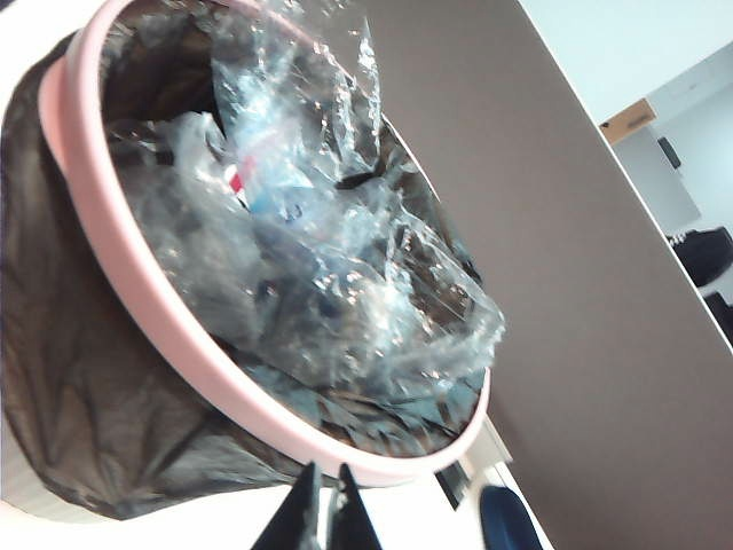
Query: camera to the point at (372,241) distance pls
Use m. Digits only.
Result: 0.226
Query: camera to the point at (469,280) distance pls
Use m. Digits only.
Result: 0.219
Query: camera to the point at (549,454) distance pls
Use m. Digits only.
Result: 0.689
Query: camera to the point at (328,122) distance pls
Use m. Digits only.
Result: 0.233
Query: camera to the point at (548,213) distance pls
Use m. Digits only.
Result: 0.628
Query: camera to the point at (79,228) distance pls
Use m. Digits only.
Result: 0.159
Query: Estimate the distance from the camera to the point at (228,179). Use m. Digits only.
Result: 0.212
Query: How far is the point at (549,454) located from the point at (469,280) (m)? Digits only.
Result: 0.559
